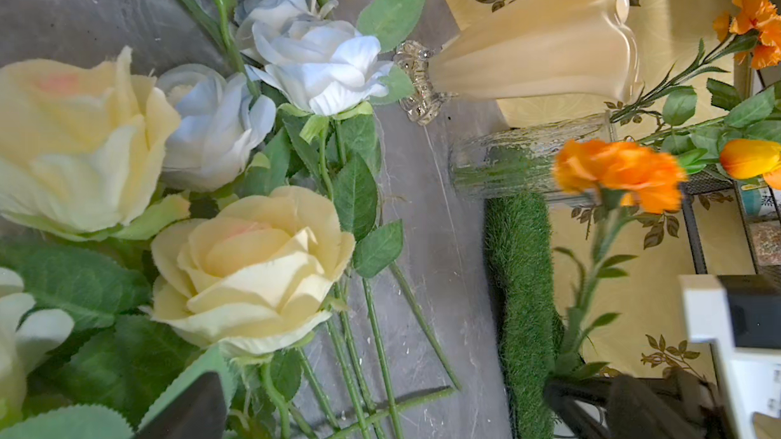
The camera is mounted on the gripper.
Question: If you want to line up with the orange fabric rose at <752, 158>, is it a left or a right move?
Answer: right

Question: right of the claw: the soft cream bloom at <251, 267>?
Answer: no

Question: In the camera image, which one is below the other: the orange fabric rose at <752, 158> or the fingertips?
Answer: the fingertips

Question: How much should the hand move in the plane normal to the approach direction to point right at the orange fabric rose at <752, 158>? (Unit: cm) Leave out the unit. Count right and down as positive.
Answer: [29.8, 8.1]

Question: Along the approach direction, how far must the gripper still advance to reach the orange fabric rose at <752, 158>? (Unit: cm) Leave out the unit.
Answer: 26.7

